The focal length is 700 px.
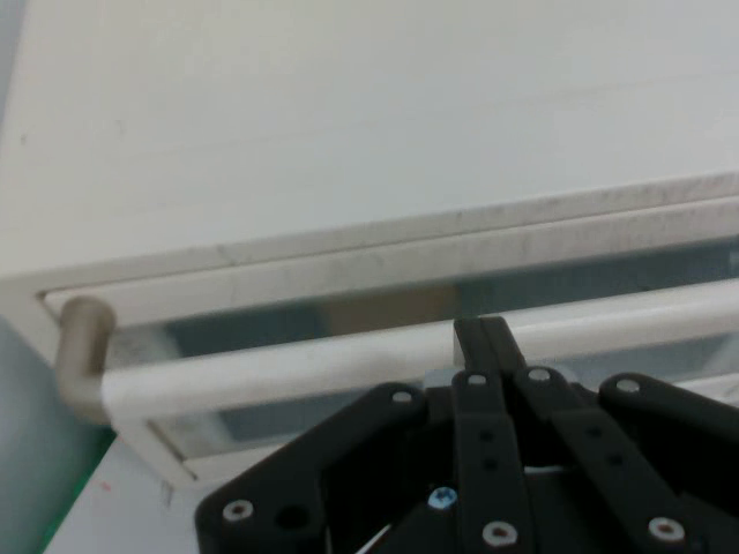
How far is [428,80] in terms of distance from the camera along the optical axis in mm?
313

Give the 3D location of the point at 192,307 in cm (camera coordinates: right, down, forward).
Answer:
(-7.5, 1.3, 29.7)

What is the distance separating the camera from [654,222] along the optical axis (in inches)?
11.55

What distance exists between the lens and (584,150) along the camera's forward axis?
28.4cm

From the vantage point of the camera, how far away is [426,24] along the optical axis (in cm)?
33.3

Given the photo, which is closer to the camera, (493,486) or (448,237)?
(493,486)

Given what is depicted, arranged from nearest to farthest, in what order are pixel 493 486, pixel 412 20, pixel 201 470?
pixel 493 486
pixel 412 20
pixel 201 470

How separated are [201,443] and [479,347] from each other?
317 millimetres

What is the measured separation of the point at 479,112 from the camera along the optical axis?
0.984ft

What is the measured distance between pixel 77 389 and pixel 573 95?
0.765ft

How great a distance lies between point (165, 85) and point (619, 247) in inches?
8.49

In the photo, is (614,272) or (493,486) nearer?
(493,486)

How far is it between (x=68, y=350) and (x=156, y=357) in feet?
0.214

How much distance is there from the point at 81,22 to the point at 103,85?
0.052 metres

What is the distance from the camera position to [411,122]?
0.983 ft

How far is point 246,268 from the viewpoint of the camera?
283 millimetres

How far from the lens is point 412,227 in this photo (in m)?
0.278

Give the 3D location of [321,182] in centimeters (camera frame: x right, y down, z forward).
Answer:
(-2.0, -3.8, 28.5)

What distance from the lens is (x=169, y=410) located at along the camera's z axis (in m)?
0.262

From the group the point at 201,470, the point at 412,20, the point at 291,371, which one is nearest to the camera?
the point at 291,371

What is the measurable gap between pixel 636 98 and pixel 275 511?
25.4cm

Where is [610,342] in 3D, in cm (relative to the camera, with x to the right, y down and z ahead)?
(9.3, 2.6, 27.3)
